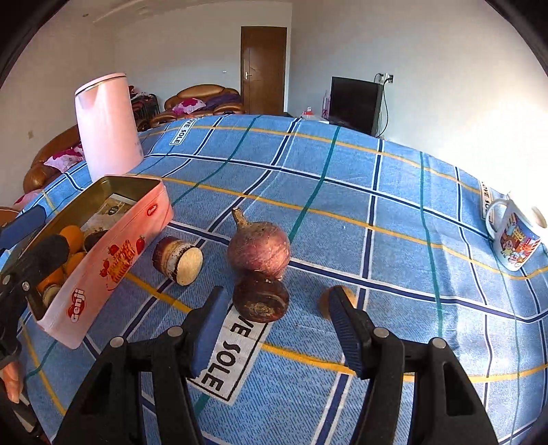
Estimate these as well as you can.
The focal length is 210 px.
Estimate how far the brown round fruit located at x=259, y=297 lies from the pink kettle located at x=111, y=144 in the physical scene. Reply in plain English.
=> A string stretched from the pink kettle located at x=111, y=144 to the brown round fruit located at x=259, y=297 would measure 16.0 inches.
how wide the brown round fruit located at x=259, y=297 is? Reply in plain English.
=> The width of the brown round fruit located at x=259, y=297 is 1.5 inches.
